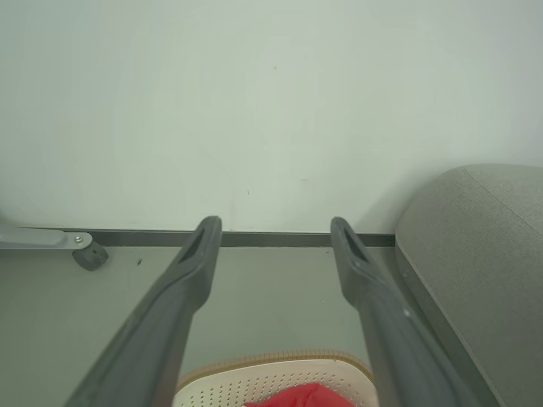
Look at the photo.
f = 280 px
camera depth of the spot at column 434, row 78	19.1 inches
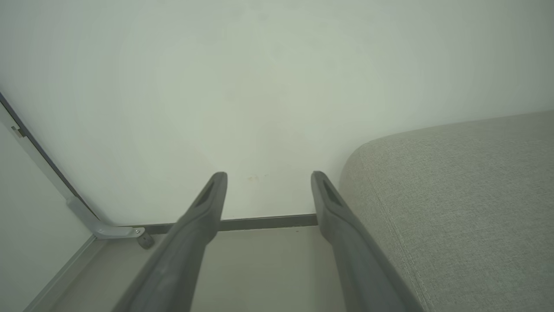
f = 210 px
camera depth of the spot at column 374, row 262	2.4 inches
